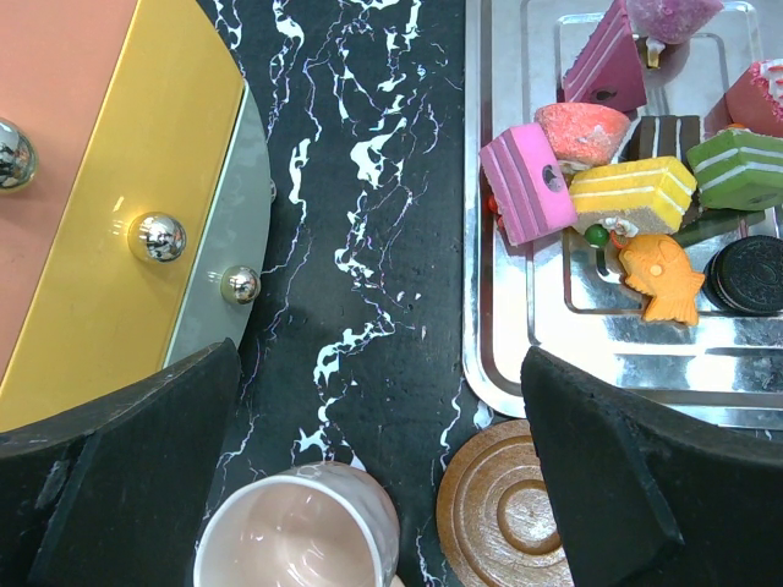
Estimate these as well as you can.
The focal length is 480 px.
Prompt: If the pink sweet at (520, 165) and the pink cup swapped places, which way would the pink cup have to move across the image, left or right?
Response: Right

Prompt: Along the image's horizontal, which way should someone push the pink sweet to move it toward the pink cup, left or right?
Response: Left

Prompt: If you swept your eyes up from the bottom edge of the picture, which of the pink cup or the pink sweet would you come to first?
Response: The pink cup

